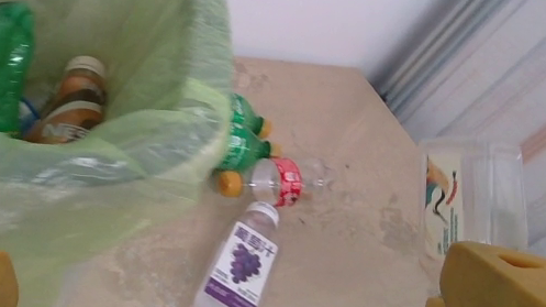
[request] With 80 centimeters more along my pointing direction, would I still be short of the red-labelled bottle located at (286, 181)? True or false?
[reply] False.
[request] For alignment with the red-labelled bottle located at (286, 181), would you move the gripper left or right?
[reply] Looks like right.
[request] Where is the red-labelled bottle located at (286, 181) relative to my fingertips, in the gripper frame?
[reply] It's 7.5 centimeters right, 23.3 centimeters down and 35.7 centimeters forward in the gripper's frame.
